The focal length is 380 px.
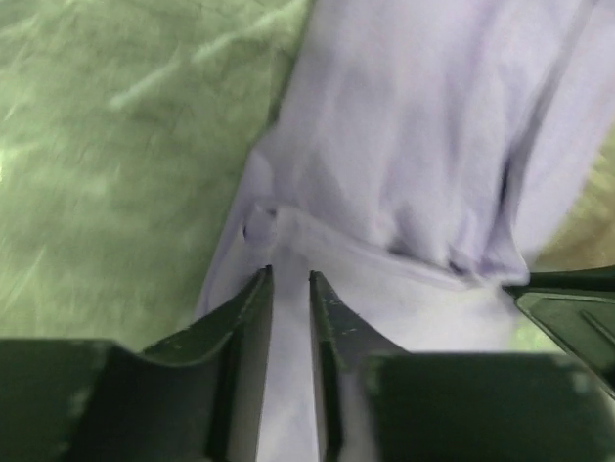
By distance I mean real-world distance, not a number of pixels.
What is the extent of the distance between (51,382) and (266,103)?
12.1cm

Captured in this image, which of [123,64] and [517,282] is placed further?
[517,282]

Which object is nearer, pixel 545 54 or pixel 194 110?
pixel 194 110

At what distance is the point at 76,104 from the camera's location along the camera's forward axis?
110 millimetres

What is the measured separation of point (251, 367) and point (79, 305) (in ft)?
0.27

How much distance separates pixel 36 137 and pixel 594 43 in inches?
10.19

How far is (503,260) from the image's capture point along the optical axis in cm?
22.5

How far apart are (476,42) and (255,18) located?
0.10 m

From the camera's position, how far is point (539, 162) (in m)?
0.22

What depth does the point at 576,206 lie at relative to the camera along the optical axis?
10.89 inches

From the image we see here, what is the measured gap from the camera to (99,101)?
0.370 feet

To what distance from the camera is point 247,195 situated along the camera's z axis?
14.9 centimetres

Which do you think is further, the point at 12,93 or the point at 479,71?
the point at 479,71

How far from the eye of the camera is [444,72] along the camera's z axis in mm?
167

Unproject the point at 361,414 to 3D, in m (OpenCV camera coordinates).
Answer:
(0.004, 0.015, 0.032)

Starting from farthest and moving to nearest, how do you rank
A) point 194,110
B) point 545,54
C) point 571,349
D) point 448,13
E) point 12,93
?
point 571,349
point 545,54
point 448,13
point 194,110
point 12,93

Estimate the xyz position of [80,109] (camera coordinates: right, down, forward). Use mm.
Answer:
(-67, -36, 111)

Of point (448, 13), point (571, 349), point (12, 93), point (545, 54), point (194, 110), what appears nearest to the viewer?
point (12, 93)

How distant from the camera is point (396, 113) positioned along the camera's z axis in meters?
0.16

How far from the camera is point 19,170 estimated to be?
110 mm

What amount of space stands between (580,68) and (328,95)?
0.15m

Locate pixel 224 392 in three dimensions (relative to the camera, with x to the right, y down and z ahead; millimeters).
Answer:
(-13, 26, 61)
